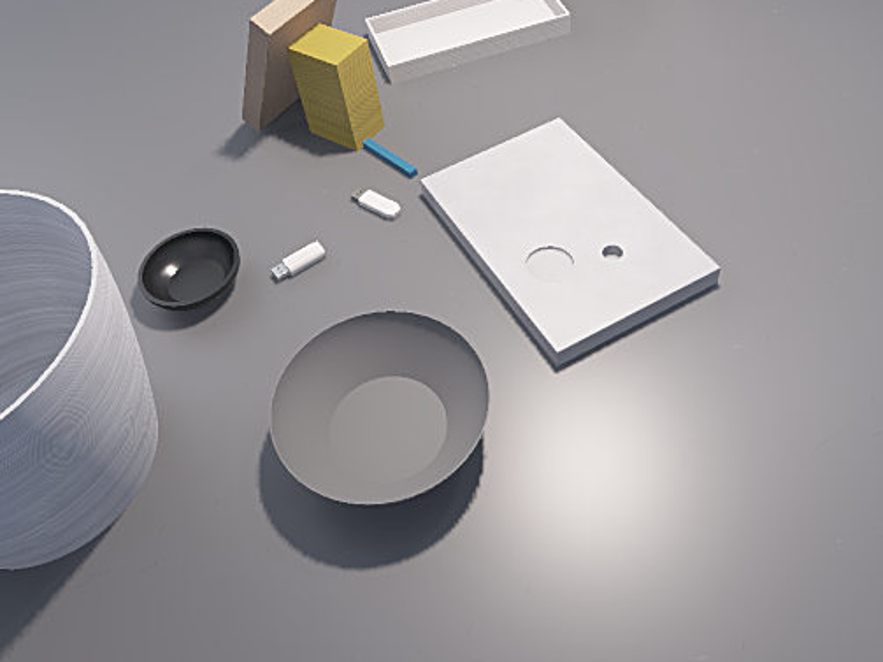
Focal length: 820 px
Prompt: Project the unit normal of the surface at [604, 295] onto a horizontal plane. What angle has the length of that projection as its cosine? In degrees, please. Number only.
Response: 90

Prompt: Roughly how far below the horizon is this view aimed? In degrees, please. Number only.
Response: 53

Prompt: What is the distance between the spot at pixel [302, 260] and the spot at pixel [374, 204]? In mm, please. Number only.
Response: 85

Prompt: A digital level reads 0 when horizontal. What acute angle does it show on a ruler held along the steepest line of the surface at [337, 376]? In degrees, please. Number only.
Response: 43

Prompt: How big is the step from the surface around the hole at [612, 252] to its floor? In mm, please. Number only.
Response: 10

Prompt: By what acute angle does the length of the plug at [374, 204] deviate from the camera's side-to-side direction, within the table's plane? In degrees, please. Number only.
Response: 38

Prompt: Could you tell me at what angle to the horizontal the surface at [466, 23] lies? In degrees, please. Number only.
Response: 0

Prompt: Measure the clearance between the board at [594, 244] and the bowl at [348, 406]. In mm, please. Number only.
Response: 60

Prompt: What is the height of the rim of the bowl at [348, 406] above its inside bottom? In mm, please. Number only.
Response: 38

